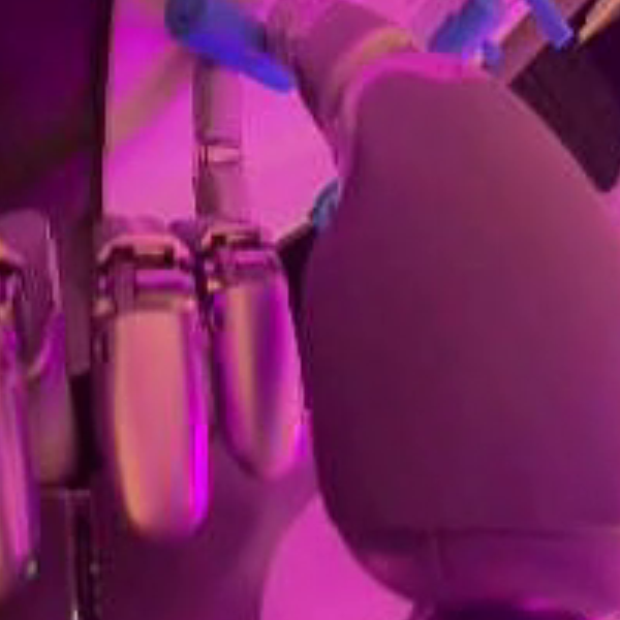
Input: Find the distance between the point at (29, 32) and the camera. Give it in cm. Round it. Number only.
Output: 8
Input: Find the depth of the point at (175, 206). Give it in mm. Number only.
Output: 198
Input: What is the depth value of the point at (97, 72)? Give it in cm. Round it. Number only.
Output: 10
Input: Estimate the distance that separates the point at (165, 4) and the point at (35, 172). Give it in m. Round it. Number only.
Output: 0.07
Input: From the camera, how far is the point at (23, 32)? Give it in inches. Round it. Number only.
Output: 3
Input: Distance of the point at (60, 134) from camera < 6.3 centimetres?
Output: No.
